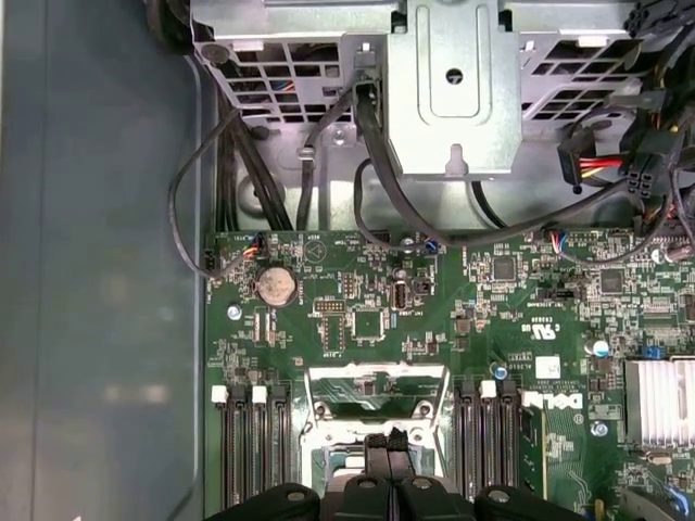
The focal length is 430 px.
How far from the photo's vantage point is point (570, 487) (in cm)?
22.6

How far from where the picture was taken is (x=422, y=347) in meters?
0.231

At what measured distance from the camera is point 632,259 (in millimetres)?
231

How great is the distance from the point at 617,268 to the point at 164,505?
25.4 cm

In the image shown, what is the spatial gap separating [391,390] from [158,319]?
0.402ft

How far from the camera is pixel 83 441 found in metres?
0.134

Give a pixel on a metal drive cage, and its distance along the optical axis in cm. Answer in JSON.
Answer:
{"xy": [457, 98], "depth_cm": 15.4}

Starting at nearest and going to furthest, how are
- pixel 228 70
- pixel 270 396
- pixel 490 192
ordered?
1. pixel 228 70
2. pixel 270 396
3. pixel 490 192

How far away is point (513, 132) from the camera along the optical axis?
0.153 meters

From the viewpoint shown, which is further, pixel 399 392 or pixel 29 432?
pixel 399 392

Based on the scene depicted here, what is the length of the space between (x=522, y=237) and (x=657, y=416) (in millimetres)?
113

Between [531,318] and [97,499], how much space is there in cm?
20.9

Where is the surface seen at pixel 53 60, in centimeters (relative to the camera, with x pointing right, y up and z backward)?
(-8.6, 6.1, -12.5)

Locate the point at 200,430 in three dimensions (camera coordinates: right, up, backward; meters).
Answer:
(-0.077, -0.087, -0.227)

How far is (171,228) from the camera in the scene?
0.200 metres

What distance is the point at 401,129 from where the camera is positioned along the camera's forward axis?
154mm

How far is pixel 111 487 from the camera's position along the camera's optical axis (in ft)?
0.484

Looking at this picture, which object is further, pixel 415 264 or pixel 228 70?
pixel 415 264
